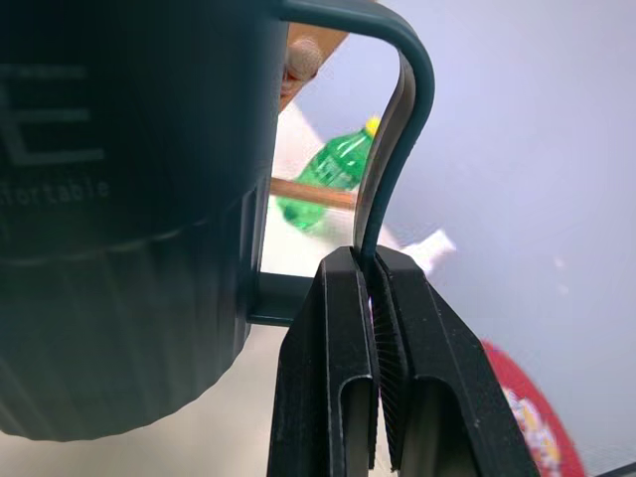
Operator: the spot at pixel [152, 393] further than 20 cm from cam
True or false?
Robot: false
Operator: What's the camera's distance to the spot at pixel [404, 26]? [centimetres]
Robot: The spot at pixel [404, 26] sits about 5.7 cm away.
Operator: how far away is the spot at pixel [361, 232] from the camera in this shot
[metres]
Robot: About 0.082 m from the camera.
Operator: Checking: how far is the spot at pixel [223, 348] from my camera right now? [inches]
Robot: Roughly 3.8 in.
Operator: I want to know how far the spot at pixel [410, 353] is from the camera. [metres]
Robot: Roughly 0.061 m from the viewpoint.
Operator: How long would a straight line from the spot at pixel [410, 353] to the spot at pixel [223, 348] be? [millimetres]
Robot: 53 mm
